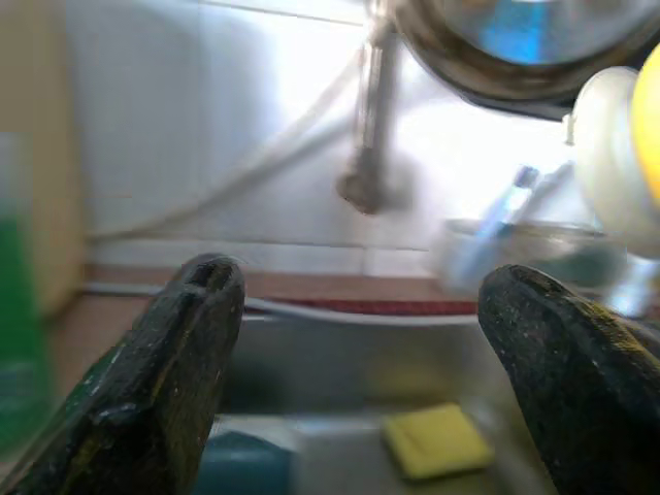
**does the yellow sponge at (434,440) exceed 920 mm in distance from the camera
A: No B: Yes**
A

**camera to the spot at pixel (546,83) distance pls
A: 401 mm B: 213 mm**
A

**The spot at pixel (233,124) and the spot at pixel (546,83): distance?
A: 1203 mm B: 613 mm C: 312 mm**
C

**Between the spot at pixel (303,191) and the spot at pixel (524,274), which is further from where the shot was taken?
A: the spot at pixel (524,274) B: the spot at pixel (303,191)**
B

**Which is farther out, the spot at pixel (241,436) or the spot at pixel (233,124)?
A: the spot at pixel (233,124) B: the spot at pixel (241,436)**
A

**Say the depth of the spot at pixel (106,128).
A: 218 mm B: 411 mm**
B

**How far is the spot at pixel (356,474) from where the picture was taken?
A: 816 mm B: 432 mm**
B

